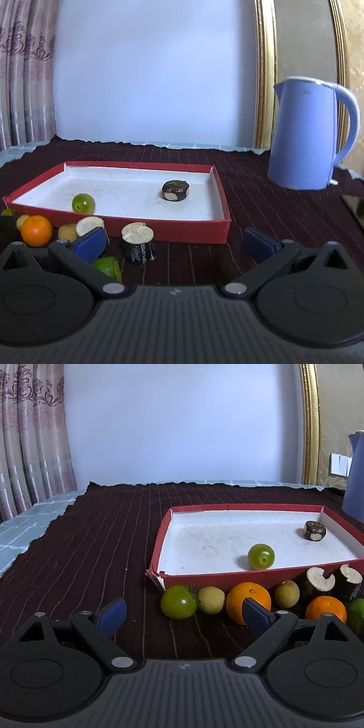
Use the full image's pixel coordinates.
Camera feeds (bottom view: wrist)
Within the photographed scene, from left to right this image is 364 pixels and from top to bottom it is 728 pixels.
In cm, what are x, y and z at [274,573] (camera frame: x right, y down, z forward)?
(9.5, 2.8, 19.9)

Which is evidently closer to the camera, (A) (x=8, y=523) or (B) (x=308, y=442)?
(A) (x=8, y=523)

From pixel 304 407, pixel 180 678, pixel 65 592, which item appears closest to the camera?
pixel 180 678

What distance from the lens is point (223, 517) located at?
1.221 ft

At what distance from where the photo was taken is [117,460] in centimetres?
99.3

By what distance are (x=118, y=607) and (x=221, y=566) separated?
0.550ft

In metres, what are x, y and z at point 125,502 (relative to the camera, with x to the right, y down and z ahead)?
(-0.148, -0.114, 0.527)

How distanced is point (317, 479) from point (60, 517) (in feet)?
3.11

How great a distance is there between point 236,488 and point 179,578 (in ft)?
1.54

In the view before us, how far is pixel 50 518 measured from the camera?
1.618 ft

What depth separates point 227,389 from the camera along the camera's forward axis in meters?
0.72

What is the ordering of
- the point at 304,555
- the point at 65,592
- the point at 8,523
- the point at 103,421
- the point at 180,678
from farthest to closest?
the point at 103,421
the point at 8,523
the point at 304,555
the point at 65,592
the point at 180,678

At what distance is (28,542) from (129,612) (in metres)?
0.34

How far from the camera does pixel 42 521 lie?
19.01 inches

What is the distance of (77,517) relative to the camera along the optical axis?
465 millimetres

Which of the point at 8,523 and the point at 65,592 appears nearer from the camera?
the point at 65,592

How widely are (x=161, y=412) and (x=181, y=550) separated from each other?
32.58 inches

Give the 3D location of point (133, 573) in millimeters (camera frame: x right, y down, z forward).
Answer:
(-62, 35, 260)

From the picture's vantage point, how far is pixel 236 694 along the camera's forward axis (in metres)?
0.04

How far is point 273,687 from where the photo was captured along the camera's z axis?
0.04 metres

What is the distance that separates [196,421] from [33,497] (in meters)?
0.86

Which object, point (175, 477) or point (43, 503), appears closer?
point (43, 503)

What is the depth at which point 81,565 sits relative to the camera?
282 millimetres
